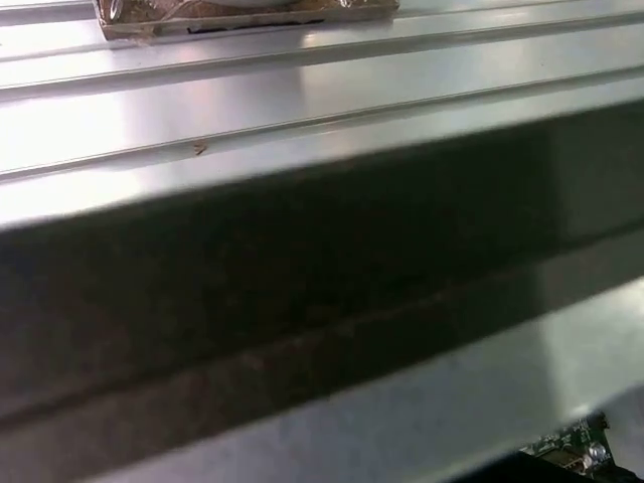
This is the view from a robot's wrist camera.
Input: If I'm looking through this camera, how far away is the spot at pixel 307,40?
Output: It's 21.8 centimeters away.
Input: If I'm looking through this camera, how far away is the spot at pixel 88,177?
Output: It's 18.5 centimeters away.
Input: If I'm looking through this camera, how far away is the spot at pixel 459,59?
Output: It's 23.9 centimeters away.
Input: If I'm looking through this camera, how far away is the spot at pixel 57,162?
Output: It's 18.0 centimeters away.
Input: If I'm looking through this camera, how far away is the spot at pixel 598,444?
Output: It's 19.3 centimeters away.
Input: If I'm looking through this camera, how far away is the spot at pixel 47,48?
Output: It's 18.6 centimeters away.
